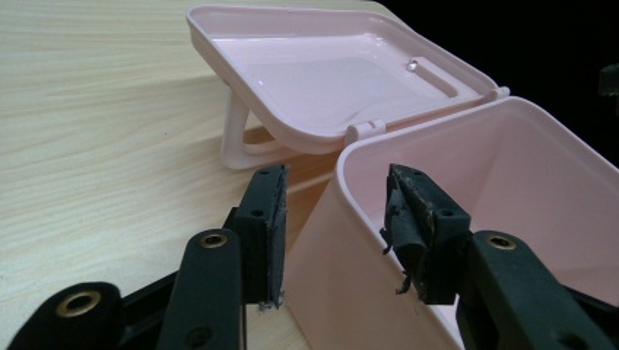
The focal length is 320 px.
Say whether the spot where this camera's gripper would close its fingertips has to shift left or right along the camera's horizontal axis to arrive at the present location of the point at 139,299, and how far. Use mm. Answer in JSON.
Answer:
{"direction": "left", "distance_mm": 43}

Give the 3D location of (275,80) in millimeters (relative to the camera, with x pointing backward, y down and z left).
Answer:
(-235, -70, 25)

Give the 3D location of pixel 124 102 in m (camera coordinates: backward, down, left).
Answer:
(-0.283, -0.065, 0.166)

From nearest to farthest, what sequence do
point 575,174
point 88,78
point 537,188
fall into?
point 575,174 < point 537,188 < point 88,78

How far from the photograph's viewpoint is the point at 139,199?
233 millimetres

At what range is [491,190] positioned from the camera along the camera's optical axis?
28.7 cm

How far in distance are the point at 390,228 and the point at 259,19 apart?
0.230m

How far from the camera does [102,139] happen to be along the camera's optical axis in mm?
253

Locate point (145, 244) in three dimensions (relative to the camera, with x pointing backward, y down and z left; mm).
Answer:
(-214, 47, 111)

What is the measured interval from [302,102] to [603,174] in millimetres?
219

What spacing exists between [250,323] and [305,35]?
0.246m

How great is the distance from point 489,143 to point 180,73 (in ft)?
0.997

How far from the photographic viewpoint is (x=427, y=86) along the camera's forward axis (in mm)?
285

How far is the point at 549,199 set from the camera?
0.825ft

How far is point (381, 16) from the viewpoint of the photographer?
1.083 feet

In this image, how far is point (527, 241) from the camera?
10.74 inches

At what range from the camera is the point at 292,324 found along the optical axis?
0.212m

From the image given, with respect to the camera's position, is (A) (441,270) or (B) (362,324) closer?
(A) (441,270)

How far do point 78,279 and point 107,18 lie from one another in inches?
11.74

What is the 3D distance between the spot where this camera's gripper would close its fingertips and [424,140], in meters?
0.100

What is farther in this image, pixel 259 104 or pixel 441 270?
pixel 259 104

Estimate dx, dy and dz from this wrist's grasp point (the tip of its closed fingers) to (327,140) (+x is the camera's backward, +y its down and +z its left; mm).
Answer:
(-43, -24, 1)

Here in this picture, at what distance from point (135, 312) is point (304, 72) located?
0.228 meters

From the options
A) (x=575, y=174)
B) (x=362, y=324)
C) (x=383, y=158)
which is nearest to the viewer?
(x=362, y=324)

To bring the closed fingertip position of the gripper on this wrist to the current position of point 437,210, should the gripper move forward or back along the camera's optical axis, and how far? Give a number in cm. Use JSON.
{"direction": "back", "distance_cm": 3.4}

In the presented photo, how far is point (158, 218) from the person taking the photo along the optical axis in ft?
0.749

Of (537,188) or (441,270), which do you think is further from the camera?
(537,188)
